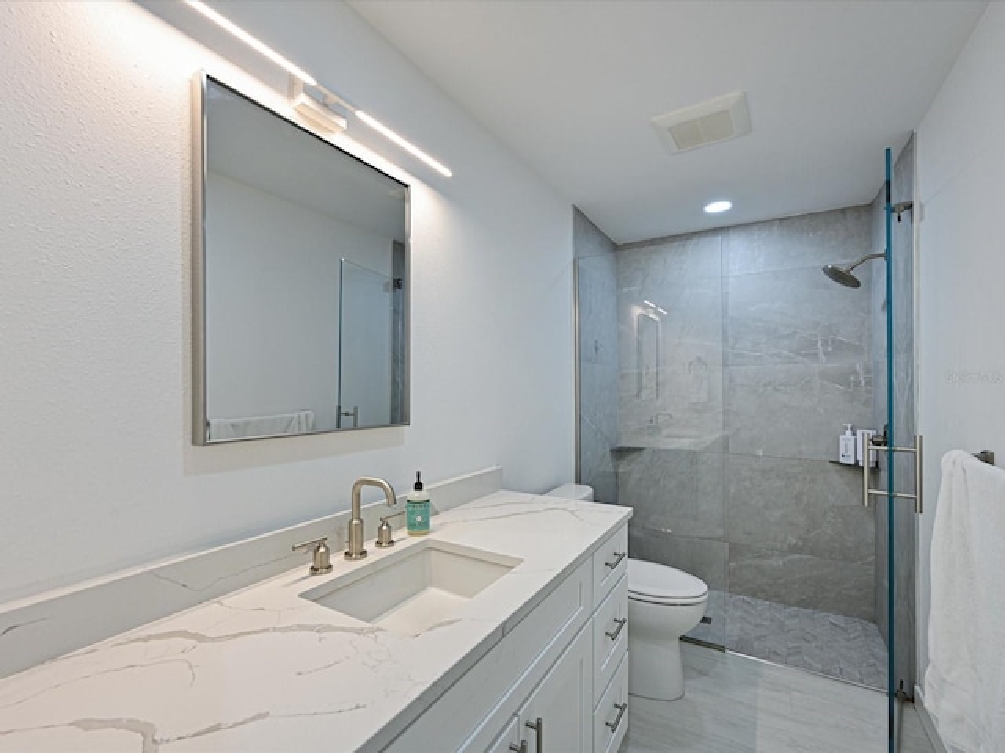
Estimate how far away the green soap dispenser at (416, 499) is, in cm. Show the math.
Opposite edges: (418, 470), (418, 535)
Real span ~ 18.9 cm
Span in the image = 535 - 470 = 65 px
Focal length ~ 480 px
Depth = focal length * real span / span in the image = 480 * 18.9 / 65 = 139.6 cm
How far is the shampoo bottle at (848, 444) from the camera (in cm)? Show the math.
Opposite edges: (847, 423), (847, 465)
Real span ~ 23.5 cm
Span in the image = 465 - 423 = 42 px
Depth = focal length * real span / span in the image = 480 * 23.5 / 42 = 268.6 cm
